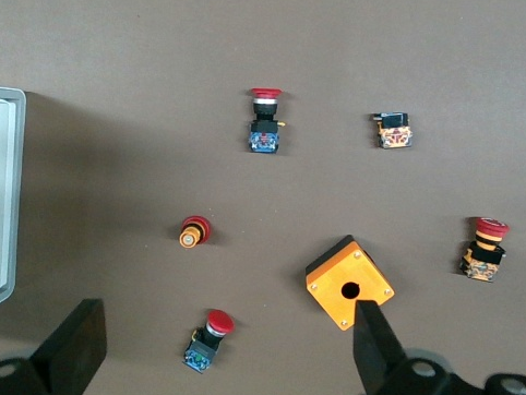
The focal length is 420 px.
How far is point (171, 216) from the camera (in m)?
0.556
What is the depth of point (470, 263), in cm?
52.2
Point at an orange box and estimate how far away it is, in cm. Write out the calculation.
Position in the image: (343, 276)
Edge pixels: (321, 303), (373, 263)
Apparent size = √((373 − 321)² + (303 − 263)²) = 66 px
Physical size ≈ 7.7 cm
Depth = focal length × physical size / apparent size = 420 × 7.7 / 66 = 49.0 cm
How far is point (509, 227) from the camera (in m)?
0.533
